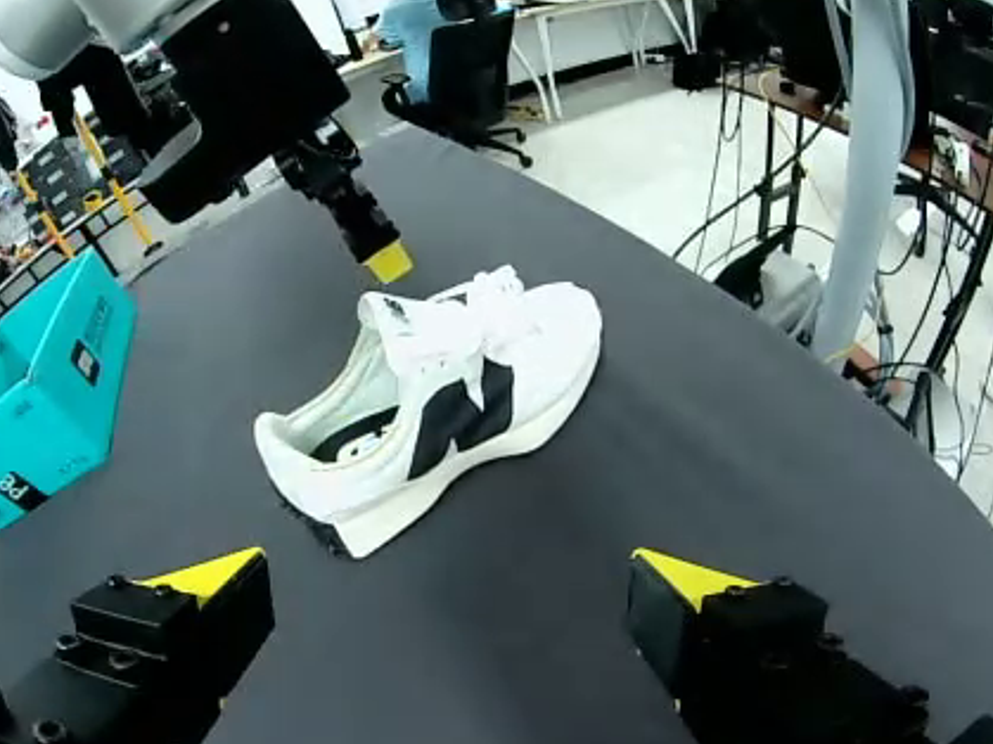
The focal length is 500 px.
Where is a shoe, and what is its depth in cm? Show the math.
Pixel: (463, 380)
Endpoints: (372, 294), (478, 463)
Apparent size = sqrt((478 - 372)^2 + (463 - 294)^2) = 199 px
Physical size ≈ 14.4 cm
Depth = focal length * physical size / apparent size = 500 * 14.4 / 199 = 36.2 cm
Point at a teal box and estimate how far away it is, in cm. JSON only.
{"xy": [36, 411], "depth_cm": 43.8}
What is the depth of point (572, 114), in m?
2.935
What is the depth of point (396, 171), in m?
0.863
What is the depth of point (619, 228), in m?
0.550
